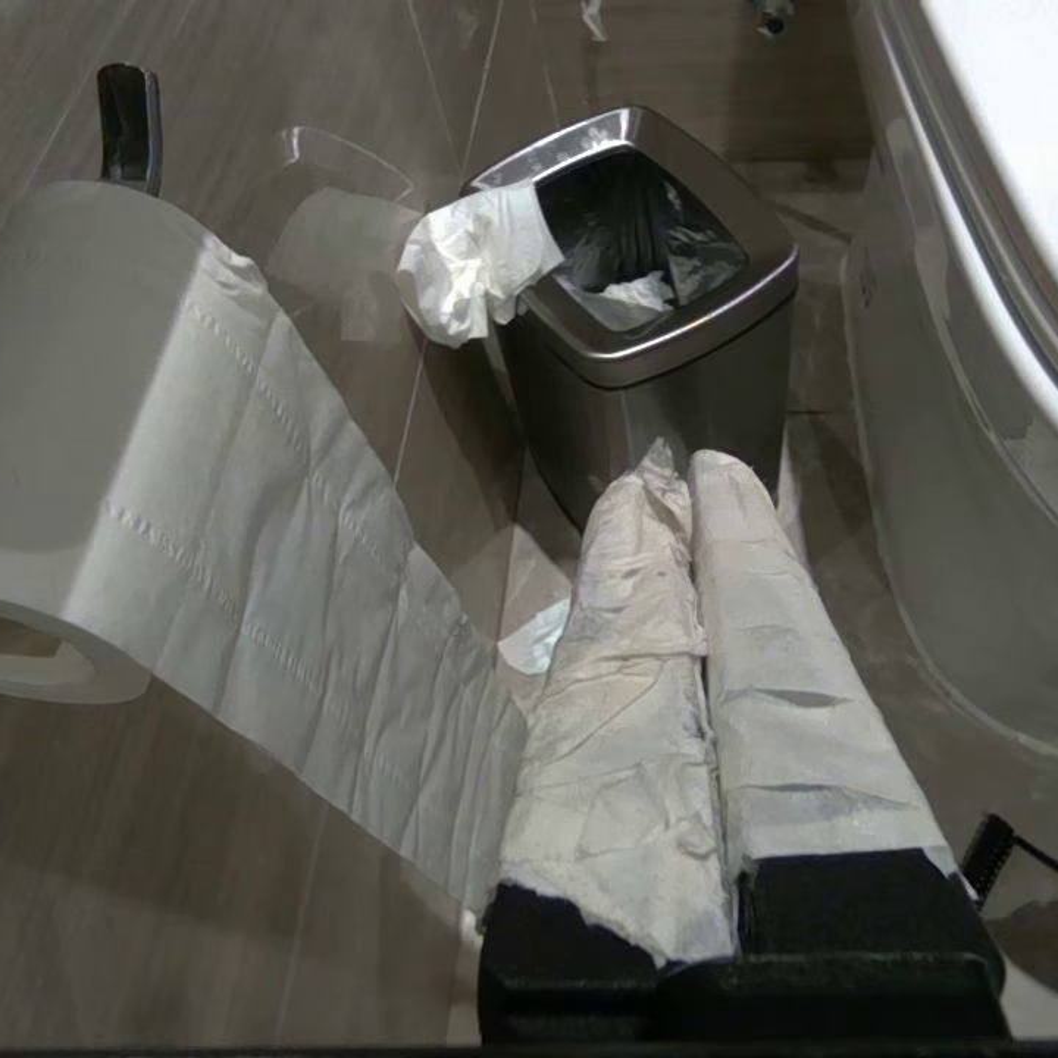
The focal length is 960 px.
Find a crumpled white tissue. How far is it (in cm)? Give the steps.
Position in the image: (472, 265)
Edges: (400, 297), (551, 236)
Span in pixels = sqrt((551 - 400)^2 + (297 - 236)^2) = 163 px
True span: about 10.5 cm
Distance = focal length * true span / span in pixels = 960 * 10.5 / 163 = 61.8 cm
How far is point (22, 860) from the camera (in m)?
0.289
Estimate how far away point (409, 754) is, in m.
0.347
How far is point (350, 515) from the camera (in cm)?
29.2
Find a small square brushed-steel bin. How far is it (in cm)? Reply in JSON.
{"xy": [647, 351], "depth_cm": 59.3}
